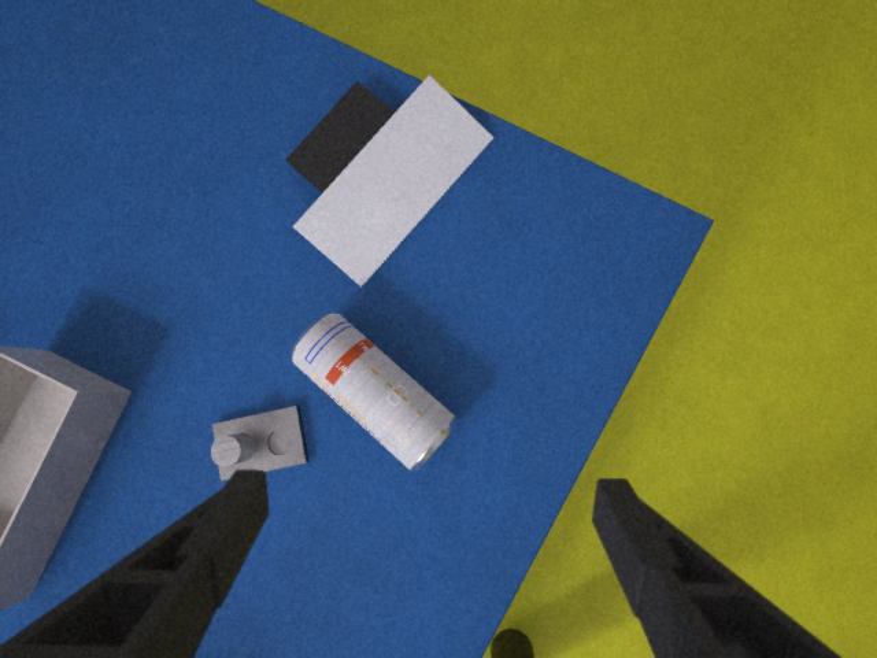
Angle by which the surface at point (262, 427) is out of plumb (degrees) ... 90°
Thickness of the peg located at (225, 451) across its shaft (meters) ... 0.024 m
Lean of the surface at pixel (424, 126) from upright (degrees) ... 74°
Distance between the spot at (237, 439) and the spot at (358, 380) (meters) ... 0.112 m
